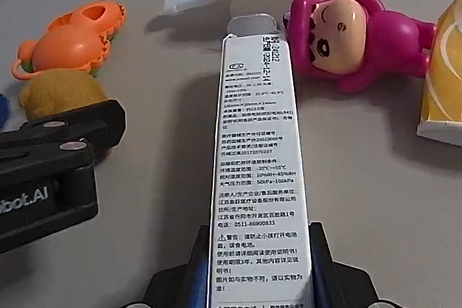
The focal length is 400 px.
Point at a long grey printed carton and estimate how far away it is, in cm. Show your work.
Pixel: (261, 214)
Opposite edges: (209, 221), (307, 219)
Size in pixels = sqrt((307 - 209)^2 + (221 - 219)^2) = 98 px
Real size: about 2.7 cm
Distance = focal length * real size / size in pixels = 400 * 2.7 / 98 = 11.0 cm
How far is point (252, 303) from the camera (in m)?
0.09
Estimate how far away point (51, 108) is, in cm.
15.0
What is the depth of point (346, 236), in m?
0.13
